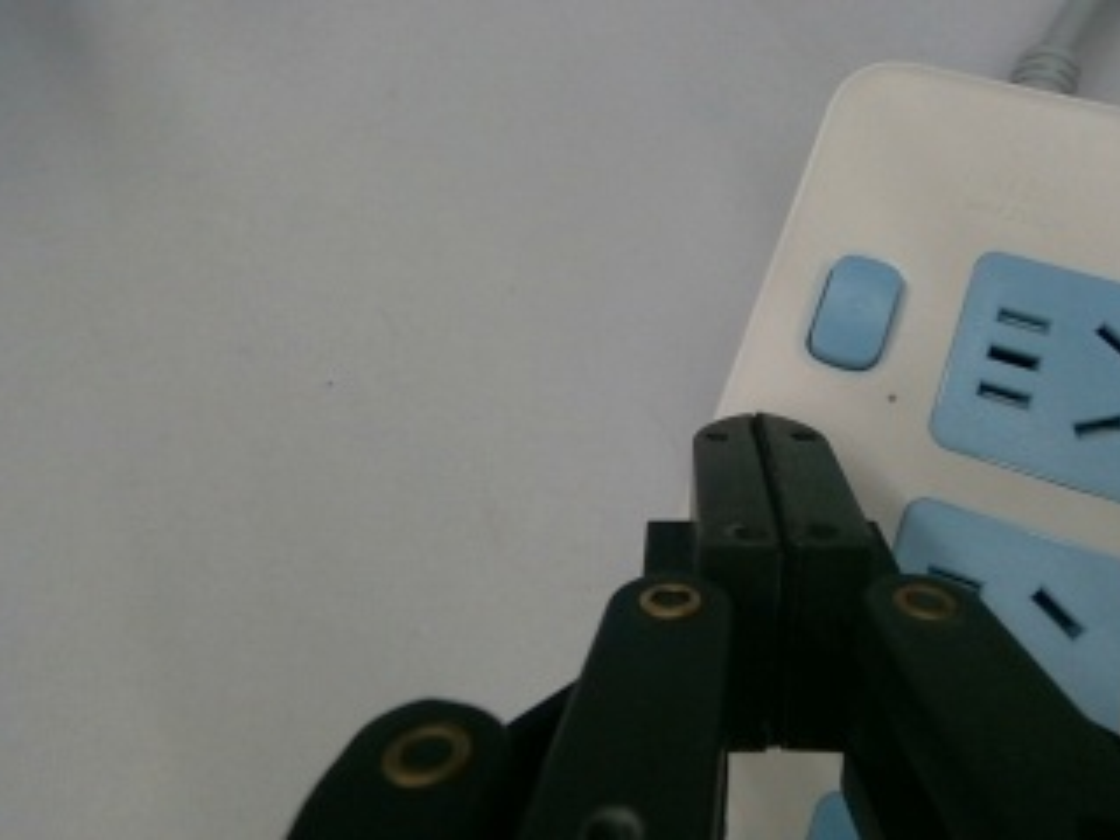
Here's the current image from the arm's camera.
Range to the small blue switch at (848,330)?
About 118 mm
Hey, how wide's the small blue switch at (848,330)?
About 11 mm
